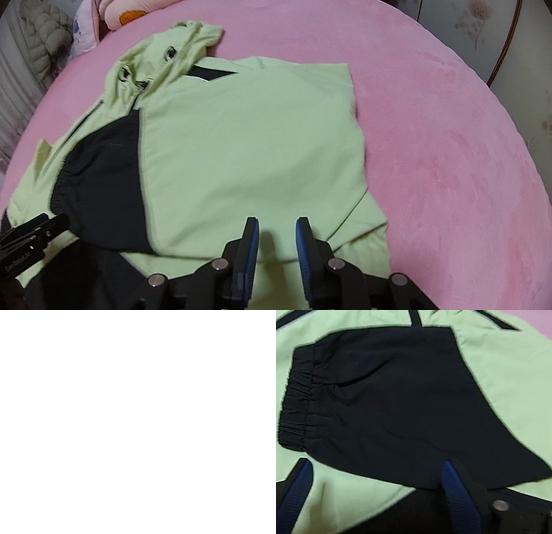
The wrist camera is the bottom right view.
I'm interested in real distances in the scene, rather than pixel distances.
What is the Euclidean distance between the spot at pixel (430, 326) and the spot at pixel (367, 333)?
7.5 cm.

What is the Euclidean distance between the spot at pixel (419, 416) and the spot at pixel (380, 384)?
4.7 cm.

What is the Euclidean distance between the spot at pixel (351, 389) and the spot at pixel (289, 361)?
7.1 cm.

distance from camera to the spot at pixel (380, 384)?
19.2 cm.

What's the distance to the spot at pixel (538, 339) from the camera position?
28.8 cm.

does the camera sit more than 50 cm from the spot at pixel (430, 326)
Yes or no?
No.

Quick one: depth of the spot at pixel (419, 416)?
18.2 cm.

